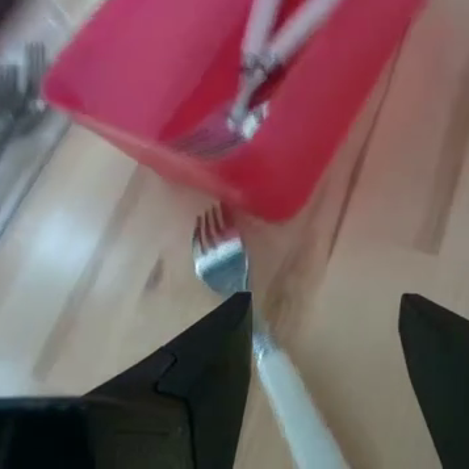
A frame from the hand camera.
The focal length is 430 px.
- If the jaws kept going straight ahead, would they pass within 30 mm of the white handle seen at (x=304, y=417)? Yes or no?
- no
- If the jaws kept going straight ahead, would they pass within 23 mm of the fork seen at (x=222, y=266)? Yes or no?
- no
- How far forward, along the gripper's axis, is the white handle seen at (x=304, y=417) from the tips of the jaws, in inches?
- 1.1 in
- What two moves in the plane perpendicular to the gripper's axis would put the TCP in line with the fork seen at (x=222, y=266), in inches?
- 1.6 in to the left, then 0.9 in down
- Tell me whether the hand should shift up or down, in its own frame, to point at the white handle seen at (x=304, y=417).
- down
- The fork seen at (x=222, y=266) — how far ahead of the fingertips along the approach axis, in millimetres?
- 78 mm
